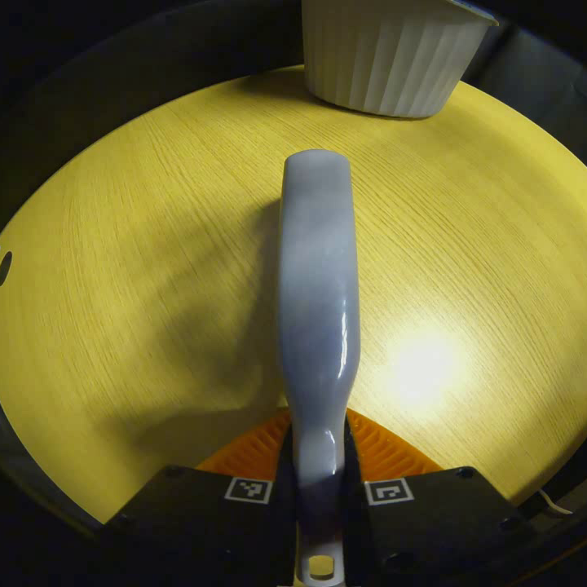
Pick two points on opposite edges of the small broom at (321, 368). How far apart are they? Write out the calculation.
Real size ≈ 2.7 cm
Edges: (282, 368), (357, 368)
Size in the image = 357 - 282 = 75 px
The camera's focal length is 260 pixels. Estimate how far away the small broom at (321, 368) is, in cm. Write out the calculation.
Distance = focal length * real size / size in the image = 260 * 2.7 / 75 = 9.4 cm
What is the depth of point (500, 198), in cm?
17.9
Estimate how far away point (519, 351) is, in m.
0.141
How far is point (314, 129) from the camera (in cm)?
18.1
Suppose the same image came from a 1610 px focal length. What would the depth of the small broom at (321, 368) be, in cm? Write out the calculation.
Distance = focal length * real size / size in the image = 1610 * 2.7 / 75 = 58.0 cm
